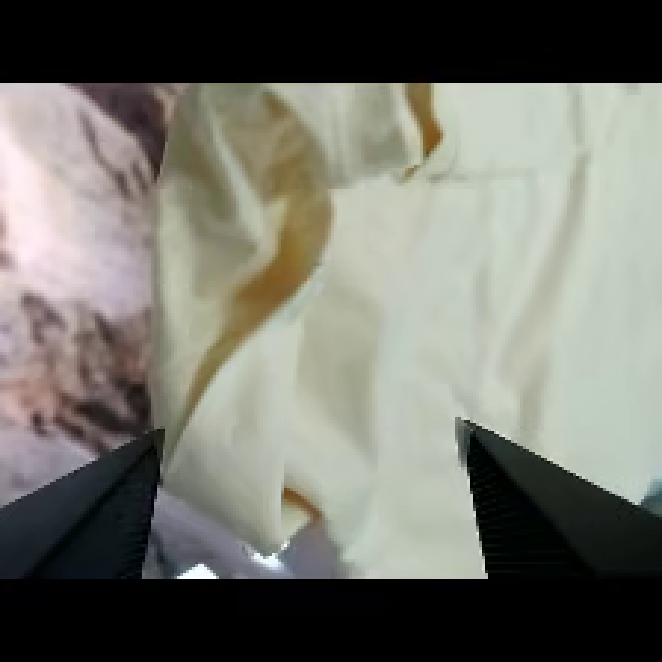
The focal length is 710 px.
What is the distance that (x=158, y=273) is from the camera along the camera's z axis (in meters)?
0.270

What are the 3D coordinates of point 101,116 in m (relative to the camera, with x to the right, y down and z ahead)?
(-0.071, -0.078, 0.245)

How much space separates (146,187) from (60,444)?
99 millimetres

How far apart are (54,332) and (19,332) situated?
12 mm

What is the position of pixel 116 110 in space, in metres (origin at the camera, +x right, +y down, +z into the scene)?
(-0.067, -0.081, 0.248)

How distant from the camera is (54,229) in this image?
9.46 inches

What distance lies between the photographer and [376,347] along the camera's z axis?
0.365m

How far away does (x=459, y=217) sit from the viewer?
0.399 m

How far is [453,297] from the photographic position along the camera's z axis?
1.332 ft

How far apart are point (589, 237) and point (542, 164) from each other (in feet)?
0.257

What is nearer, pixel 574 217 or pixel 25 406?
pixel 25 406

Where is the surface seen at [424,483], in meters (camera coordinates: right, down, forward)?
(0.068, 0.083, 0.416)

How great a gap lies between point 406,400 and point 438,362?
0.109 ft

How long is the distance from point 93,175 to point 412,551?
28.7cm

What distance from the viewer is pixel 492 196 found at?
416mm

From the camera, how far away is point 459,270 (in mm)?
406

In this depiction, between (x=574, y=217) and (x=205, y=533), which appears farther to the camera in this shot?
(x=574, y=217)

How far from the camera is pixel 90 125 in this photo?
0.795 feet

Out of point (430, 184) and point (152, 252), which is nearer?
point (152, 252)

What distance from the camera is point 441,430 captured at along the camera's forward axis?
418 mm

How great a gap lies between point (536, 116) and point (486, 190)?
0.063 meters
